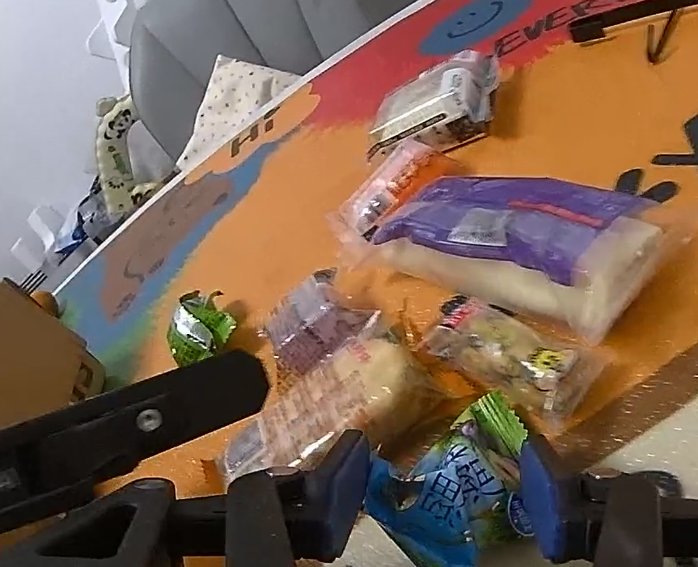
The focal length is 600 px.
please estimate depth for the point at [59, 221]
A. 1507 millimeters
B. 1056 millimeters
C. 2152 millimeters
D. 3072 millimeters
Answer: C. 2152 millimeters
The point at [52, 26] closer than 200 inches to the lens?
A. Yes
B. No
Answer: A. Yes
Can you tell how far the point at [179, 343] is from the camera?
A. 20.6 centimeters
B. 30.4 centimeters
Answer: B. 30.4 centimeters
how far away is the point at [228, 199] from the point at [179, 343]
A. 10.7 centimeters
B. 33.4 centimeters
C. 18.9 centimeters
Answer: C. 18.9 centimeters
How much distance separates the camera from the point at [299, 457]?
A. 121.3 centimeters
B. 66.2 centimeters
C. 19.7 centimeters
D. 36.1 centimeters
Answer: C. 19.7 centimeters
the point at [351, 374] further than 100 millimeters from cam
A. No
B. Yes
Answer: B. Yes
